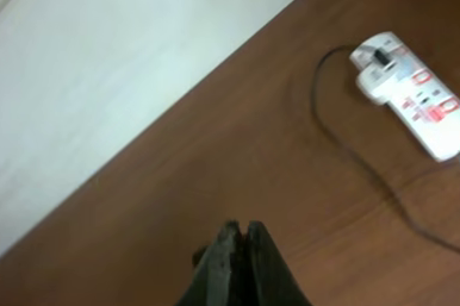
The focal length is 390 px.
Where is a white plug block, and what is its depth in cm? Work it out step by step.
Position in the image: (401, 83)
Opposite edges: (397, 113), (434, 74)
Span in the image = sqrt((434 - 397)^2 + (113 - 74)^2) = 54 px
True span ≈ 7.0 cm
Distance = focal length * true span / span in the image = 390 * 7.0 / 54 = 50.6 cm
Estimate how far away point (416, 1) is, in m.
0.60
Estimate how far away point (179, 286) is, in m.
0.63
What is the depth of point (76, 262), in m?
0.80
